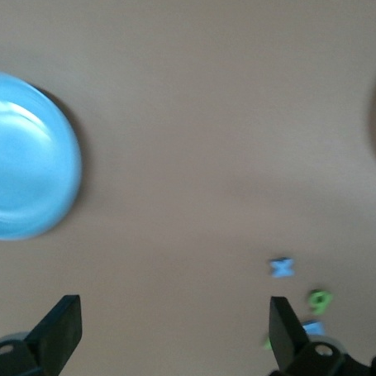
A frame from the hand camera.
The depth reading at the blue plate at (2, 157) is 40.7 cm.
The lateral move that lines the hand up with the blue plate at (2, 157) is 23.6 cm to the left.
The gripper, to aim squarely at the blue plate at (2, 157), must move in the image up.
